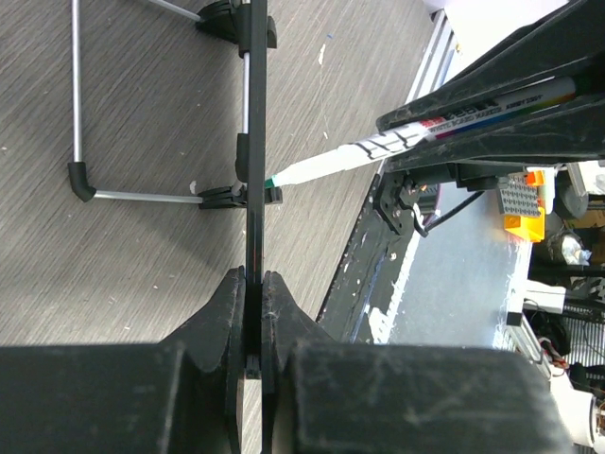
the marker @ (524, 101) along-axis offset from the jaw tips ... 0.048 m.
